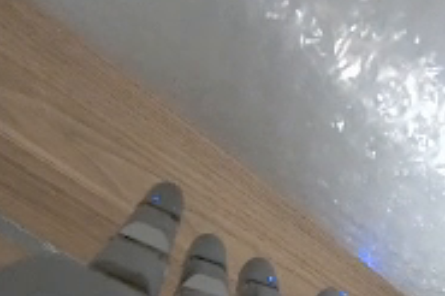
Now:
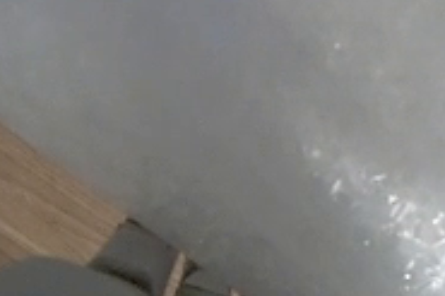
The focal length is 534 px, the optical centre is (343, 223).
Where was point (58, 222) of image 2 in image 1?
[75, 132]
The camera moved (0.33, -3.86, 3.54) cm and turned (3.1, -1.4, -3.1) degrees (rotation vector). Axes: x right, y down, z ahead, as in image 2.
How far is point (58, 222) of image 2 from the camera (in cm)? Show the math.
Match in image 1: (75, 132)
Lens distortion: small, but non-square pixels can throw off triangulation
Estimated depth ≈ 27.3 cm
